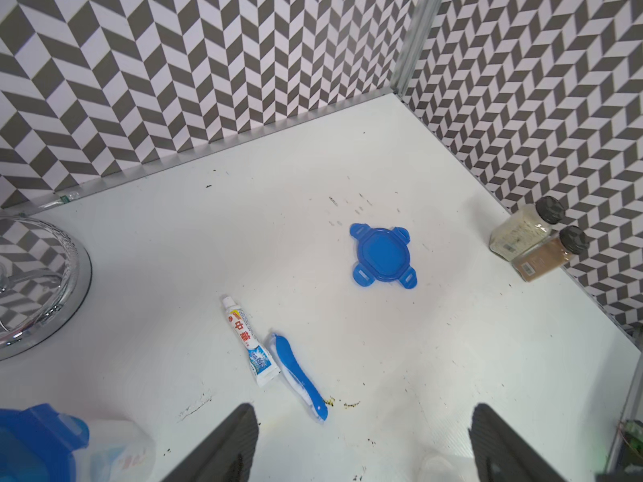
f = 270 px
side offset the toothpaste tube at <265, 368> (cm; use signs: + is right)	-9.9
